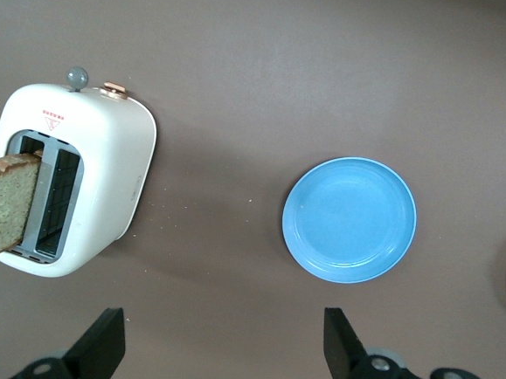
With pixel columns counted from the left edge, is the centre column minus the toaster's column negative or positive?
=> positive
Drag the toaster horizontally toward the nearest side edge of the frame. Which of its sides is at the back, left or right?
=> right
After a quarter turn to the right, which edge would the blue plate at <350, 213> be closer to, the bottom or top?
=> bottom
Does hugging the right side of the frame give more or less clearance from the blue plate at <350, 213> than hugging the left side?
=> less
